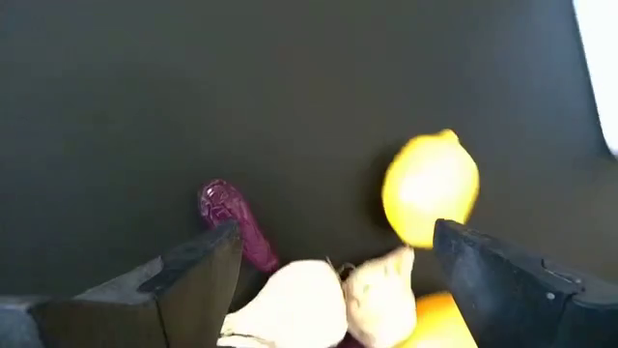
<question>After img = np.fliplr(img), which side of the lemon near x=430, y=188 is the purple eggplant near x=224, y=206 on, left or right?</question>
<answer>right</answer>
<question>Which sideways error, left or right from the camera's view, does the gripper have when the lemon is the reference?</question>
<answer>left</answer>
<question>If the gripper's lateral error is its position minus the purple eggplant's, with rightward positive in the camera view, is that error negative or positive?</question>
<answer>positive</answer>
